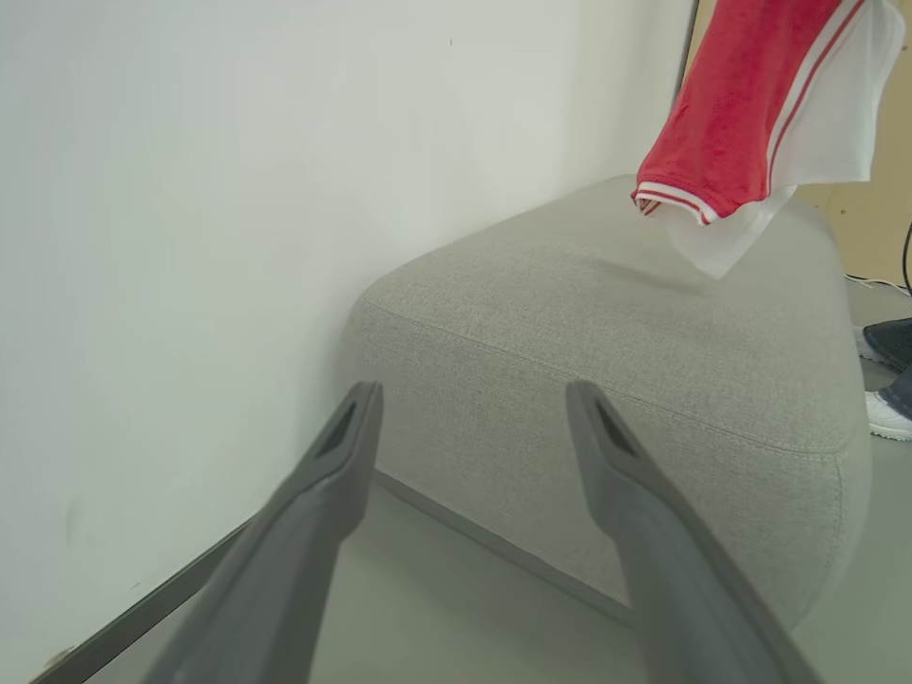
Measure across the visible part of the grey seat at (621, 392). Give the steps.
Physical size ≈ 53.3 cm
Endpoints: (335, 367), (864, 415)
Size in pixels = √((864 − 335)² + (415 − 367)²) = 531 px
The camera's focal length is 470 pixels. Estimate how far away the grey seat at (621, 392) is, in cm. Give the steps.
Depth = focal length × physical size ÷ size in pixels = 470 × 53.3 ÷ 531 = 47.2 cm
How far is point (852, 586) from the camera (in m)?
0.587
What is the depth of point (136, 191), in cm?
37.0
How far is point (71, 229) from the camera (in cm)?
34.1
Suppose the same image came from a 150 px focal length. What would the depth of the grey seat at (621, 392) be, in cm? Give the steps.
Depth = focal length × physical size ÷ size in pixels = 150 × 53.3 ÷ 531 = 15.1 cm
